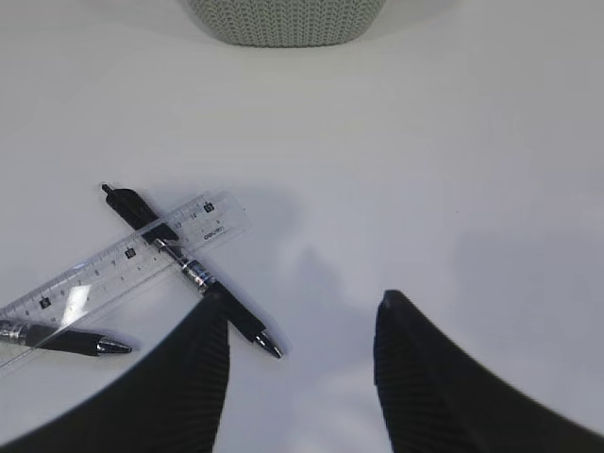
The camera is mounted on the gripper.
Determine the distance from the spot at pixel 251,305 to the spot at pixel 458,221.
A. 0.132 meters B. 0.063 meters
A.
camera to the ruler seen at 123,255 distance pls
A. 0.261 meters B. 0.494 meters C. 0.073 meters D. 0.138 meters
A.
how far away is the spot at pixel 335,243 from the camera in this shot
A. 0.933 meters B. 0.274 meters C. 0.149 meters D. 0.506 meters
B.
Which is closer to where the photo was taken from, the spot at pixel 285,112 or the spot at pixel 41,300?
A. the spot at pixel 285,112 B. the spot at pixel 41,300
B.
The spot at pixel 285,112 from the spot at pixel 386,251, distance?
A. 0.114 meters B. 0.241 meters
A.
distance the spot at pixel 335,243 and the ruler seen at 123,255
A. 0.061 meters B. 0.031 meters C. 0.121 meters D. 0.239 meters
C.
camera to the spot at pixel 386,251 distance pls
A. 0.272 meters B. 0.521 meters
A.
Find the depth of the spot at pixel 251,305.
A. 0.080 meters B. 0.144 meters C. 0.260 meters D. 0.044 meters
C.
